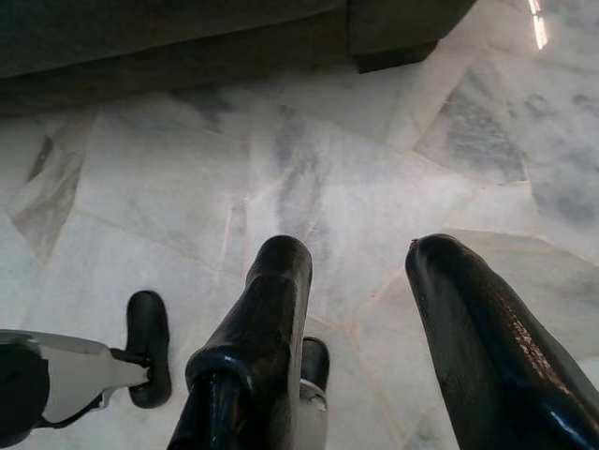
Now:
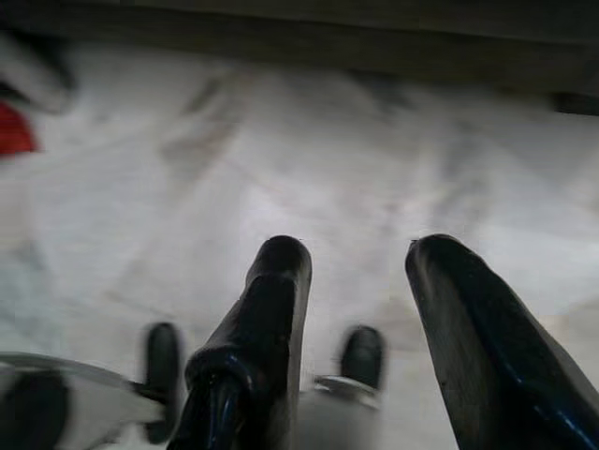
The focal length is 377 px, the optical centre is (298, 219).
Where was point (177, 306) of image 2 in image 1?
hidden
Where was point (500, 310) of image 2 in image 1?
on the gripper
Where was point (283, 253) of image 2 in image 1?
on the gripper
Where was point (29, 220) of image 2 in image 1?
out of view
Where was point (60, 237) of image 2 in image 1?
out of view
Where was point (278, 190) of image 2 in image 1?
[133, 225]
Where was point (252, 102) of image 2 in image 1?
[89, 149]
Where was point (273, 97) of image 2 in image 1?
[108, 138]
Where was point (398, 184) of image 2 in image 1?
[238, 184]
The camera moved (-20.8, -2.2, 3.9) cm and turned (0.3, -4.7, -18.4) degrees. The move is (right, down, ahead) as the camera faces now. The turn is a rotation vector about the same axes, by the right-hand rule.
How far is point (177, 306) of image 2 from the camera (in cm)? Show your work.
Same point in image 1: hidden, so can't triangulate
Depth by eye: about 66.4 cm
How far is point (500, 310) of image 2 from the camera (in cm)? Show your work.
Same point in image 1: it moves with the camera, so can't triangulate
Depth by eye: about 6.6 cm
